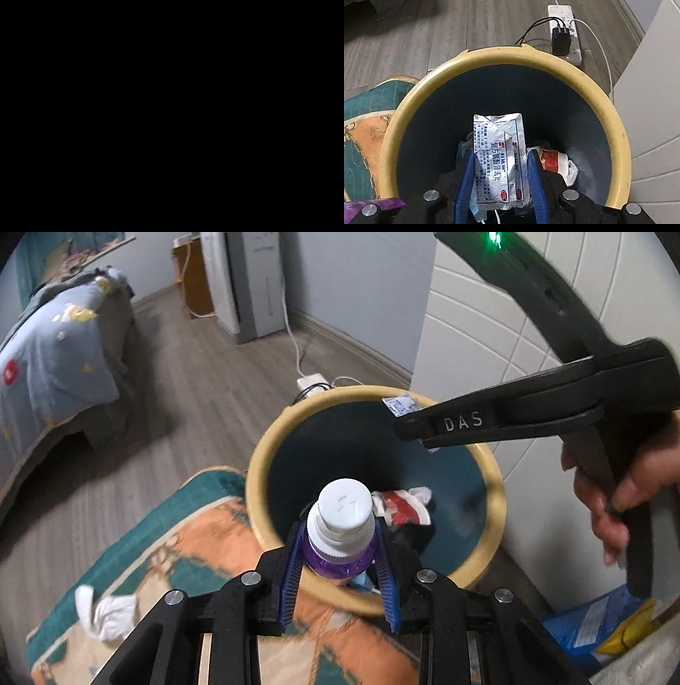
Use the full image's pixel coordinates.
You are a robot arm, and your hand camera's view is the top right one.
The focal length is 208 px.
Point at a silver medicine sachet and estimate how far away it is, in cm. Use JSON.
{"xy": [499, 155], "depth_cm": 11.7}
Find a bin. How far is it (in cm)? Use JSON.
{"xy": [392, 129], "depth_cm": 21.0}
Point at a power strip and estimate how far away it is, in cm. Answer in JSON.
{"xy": [573, 55], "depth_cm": 49.8}
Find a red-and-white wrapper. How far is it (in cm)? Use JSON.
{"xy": [551, 159], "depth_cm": 32.4}
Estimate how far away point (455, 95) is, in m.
0.26
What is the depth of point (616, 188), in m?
0.16
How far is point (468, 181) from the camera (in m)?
0.09
